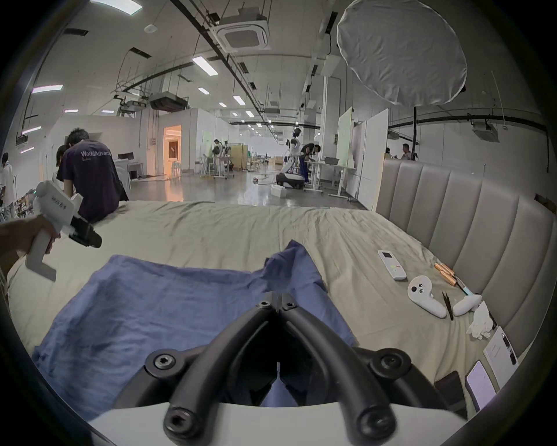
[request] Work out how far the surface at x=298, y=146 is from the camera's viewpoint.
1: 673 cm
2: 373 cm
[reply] 2: 373 cm
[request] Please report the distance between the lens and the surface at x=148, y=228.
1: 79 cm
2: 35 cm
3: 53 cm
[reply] 3: 53 cm
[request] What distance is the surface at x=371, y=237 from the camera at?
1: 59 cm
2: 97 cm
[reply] 1: 59 cm
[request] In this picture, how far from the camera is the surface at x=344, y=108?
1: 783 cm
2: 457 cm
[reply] 2: 457 cm
